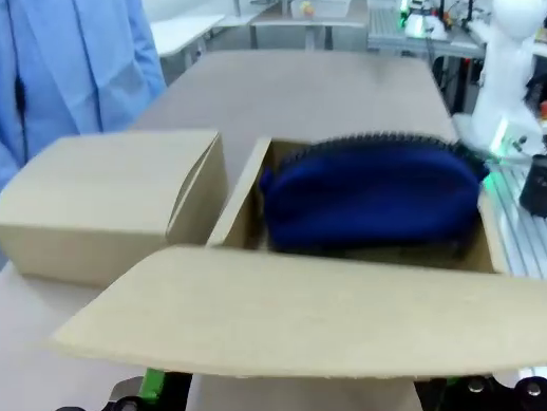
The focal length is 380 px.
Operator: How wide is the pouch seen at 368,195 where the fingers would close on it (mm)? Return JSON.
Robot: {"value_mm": 106}
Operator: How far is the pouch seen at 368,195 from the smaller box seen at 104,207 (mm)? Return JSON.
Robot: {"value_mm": 249}
